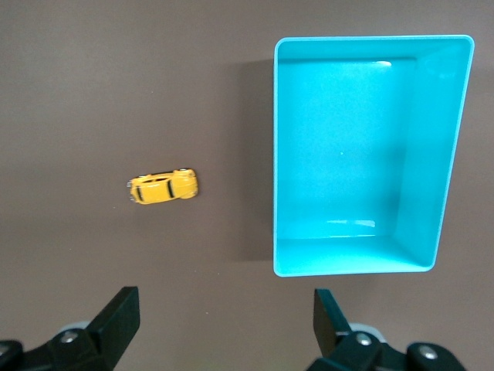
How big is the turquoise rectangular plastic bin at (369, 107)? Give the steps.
True size ≈ 31.7 cm
Opposite edges: (372, 272), (374, 37)
Size in the image = sqrt((374 - 372)^2 + (272 - 37)^2) = 235 px
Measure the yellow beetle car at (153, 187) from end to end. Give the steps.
True size ≈ 10.3 cm
Opposite edges: (130, 191), (197, 181)
Size in the image = sqrt((197 - 130)^2 + (191 - 181)^2) = 68 px
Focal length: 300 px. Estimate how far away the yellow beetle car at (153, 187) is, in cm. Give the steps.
Distance from the camera = focal length * true size / size in the image = 300 * 10.3 / 68 = 45.4 cm
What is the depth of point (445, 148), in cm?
40.2
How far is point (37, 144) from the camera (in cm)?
47.1
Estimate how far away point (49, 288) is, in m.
0.546
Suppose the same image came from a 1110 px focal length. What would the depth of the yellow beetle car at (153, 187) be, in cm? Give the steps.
Distance from the camera = focal length * true size / size in the image = 1110 * 10.3 / 68 = 168.1 cm
